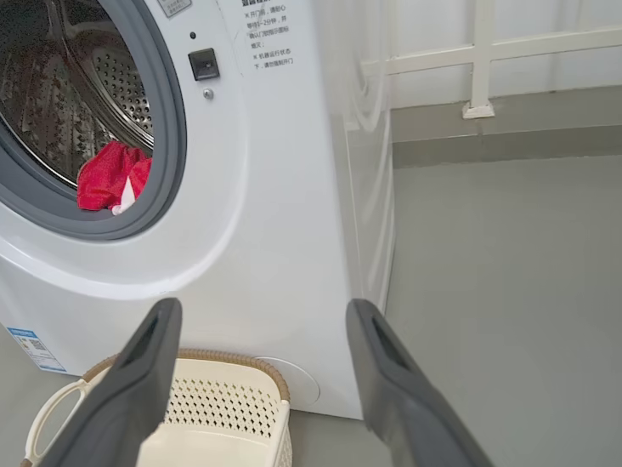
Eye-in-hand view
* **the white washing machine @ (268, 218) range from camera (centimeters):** 36.7
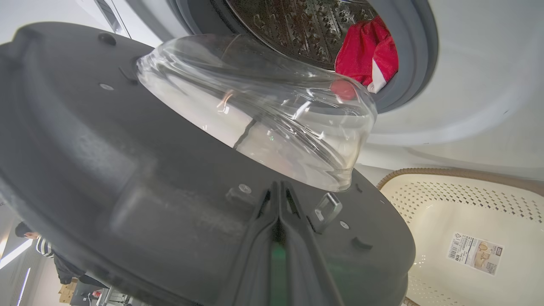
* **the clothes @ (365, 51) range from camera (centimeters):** 33.9
